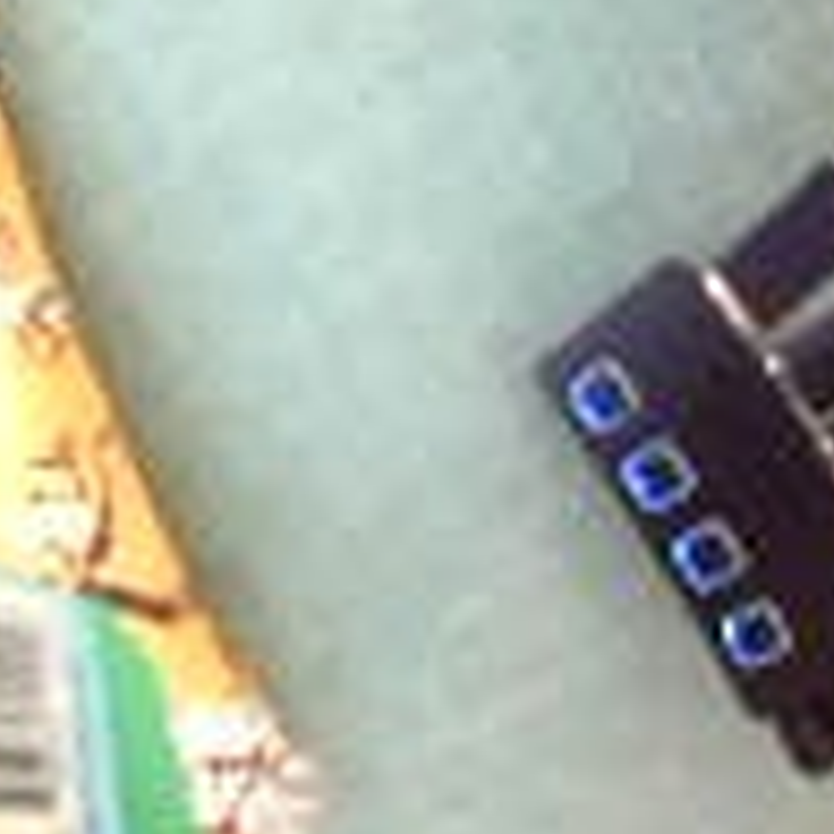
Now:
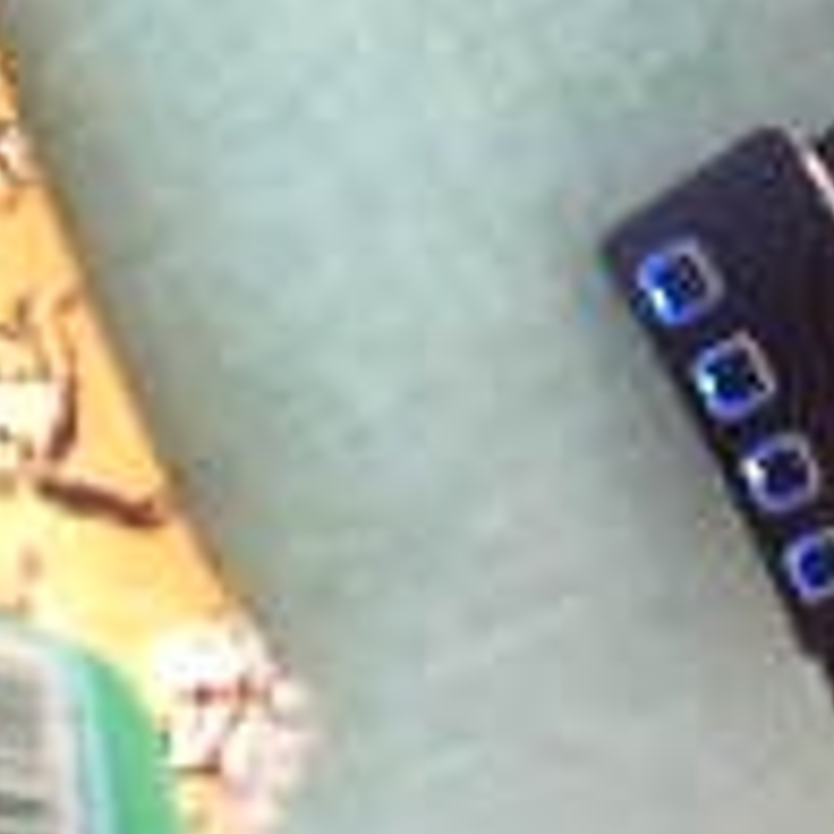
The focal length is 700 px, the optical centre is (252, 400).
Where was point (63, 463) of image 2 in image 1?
[100, 567]
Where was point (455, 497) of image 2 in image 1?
[433, 591]
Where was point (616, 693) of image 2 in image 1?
[597, 761]
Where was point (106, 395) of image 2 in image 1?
[135, 509]
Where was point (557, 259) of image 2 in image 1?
[503, 382]
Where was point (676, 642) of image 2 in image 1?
[649, 712]
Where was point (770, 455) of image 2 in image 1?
[697, 540]
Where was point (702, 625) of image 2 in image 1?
[672, 695]
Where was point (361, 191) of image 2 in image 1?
[339, 335]
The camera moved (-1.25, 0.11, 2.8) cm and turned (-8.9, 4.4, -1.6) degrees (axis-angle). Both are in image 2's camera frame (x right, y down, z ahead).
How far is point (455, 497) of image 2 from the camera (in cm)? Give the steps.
Same point in image 1: (433, 591)
Lens distortion: too large to triangulate
Depth by eye ≈ 14.2 cm
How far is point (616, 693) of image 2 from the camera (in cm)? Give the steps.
Same point in image 1: (597, 761)
Lens distortion: too large to triangulate
Depth by eye ≈ 14.5 cm
